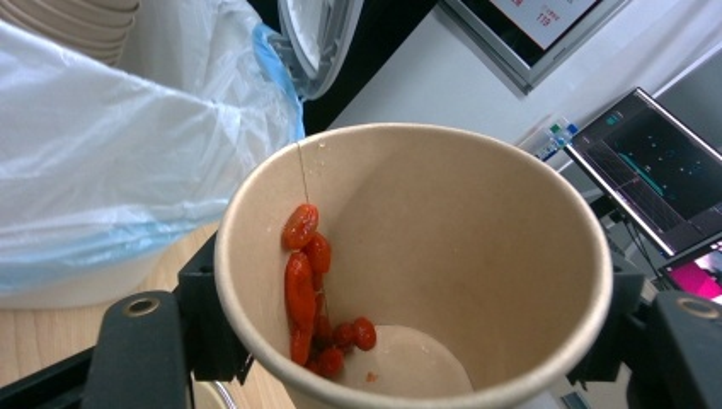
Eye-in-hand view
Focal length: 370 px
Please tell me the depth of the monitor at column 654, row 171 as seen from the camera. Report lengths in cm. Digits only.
142.3
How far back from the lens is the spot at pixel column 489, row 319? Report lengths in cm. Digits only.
10.7
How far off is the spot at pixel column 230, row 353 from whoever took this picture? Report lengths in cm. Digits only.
7.4
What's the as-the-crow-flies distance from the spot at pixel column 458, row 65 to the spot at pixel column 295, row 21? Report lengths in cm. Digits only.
138.3
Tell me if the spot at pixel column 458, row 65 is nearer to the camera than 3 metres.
Yes.
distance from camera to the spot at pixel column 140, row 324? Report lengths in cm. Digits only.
6.0
